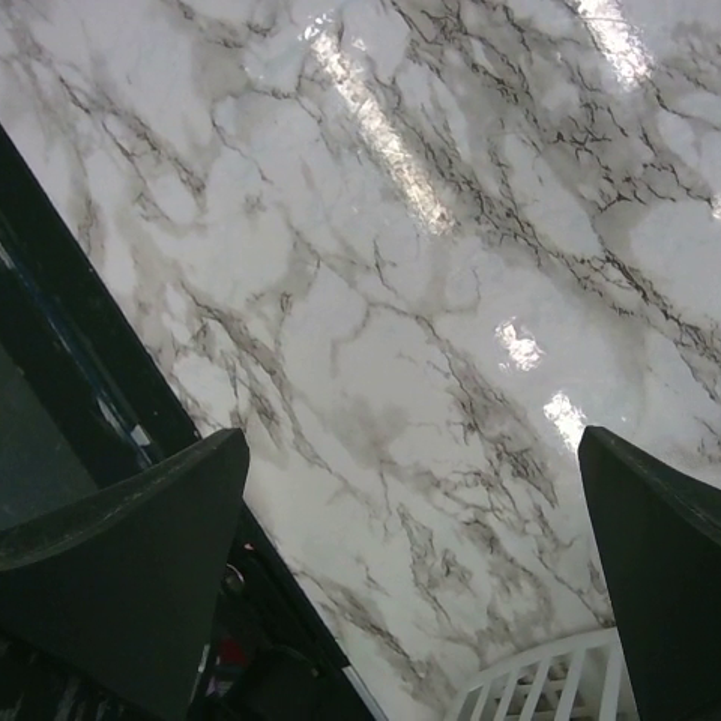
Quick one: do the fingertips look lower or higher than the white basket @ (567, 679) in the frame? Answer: higher
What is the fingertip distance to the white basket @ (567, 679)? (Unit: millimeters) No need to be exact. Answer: ~235 mm
